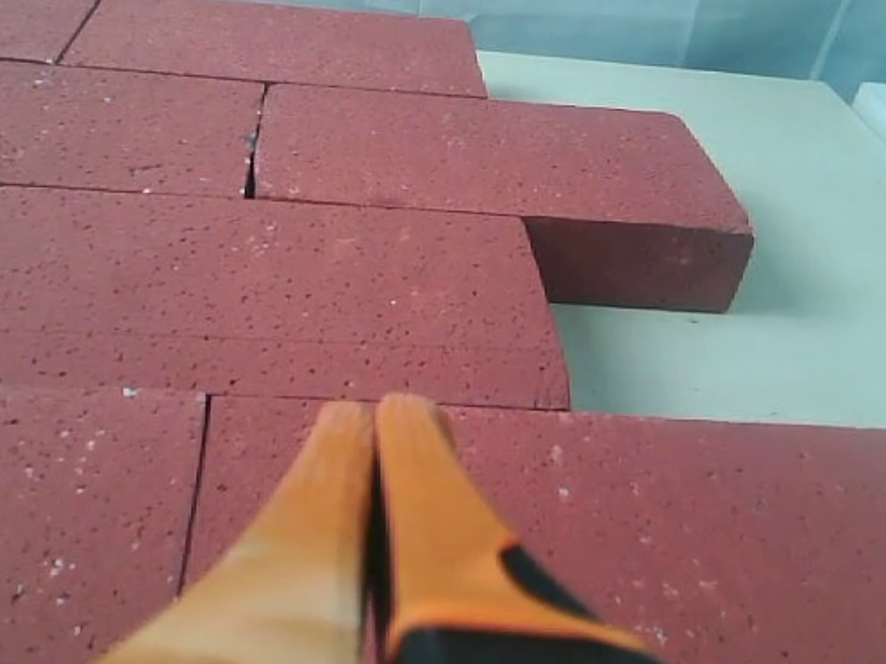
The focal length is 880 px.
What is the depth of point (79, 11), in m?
0.539
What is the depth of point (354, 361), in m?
0.312
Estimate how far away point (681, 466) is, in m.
0.287
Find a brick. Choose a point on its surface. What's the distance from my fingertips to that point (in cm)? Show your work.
Where the fingertips would meet: pixel (379, 463), depth: about 12.0 cm
Brick: pixel (633, 218), depth: about 40.7 cm
Forward = object depth - fingertip depth = 40.7 - 12.0 = 28.7 cm
Right of the fingertips: about 11.6 cm
Down from the fingertips: about -3.7 cm
Straight-line distance = sqrt(forward^2 + right^2 + down^2) = sqrt(28.7^2 + 11.6^2 + (-3.7)^2) = 31.2 cm
